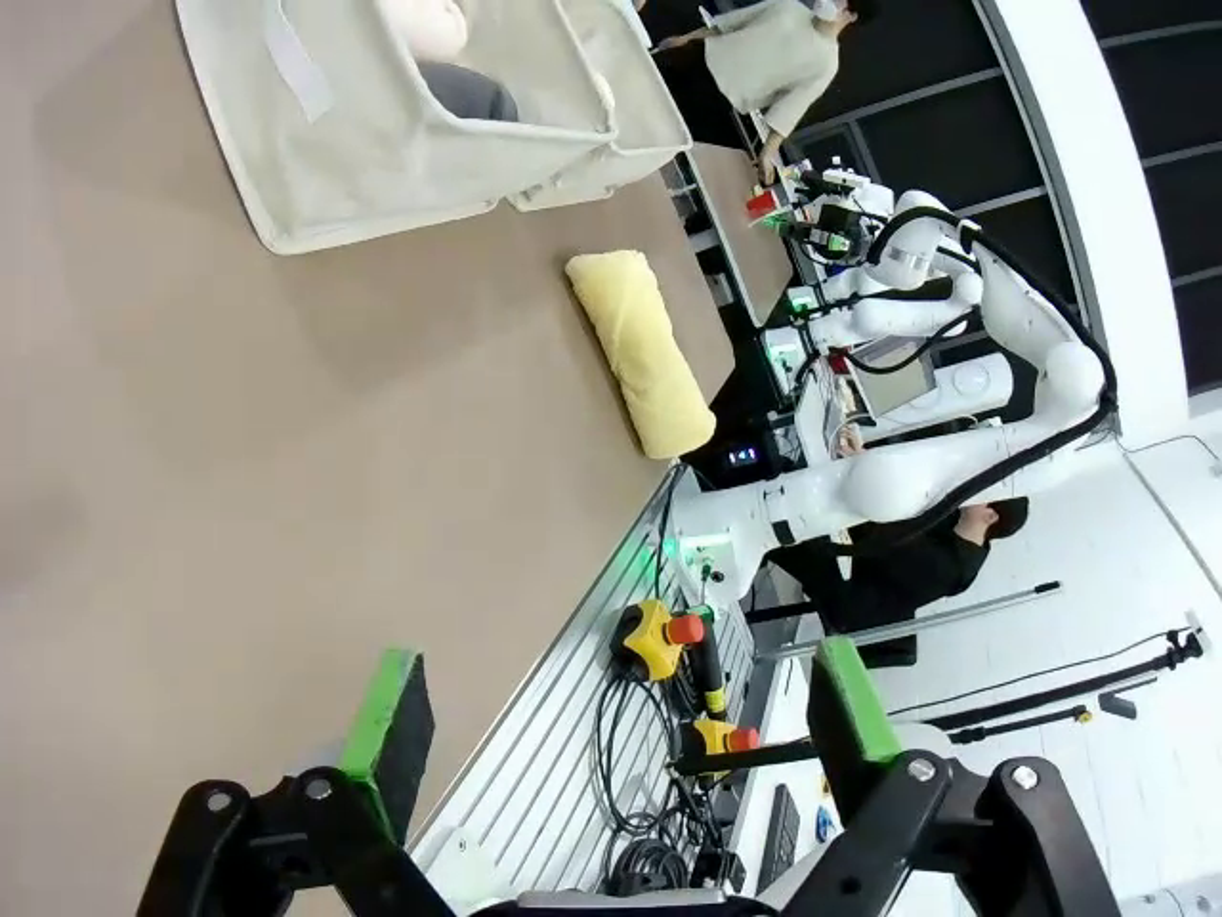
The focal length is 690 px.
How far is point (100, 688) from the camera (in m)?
0.214
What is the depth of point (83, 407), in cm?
23.5
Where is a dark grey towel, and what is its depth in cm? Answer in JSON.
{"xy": [468, 90], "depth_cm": 44.7}
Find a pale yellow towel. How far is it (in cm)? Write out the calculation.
Location: (640, 348)
Edge pixels: (601, 253), (687, 453)
Size in pixels = √((687 - 601)² + (453 - 253)²) = 218 px
Actual size ≈ 21.6 cm
Depth = focal length × actual size / size in pixels = 690 × 21.6 / 218 = 68.4 cm
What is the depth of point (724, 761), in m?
0.789
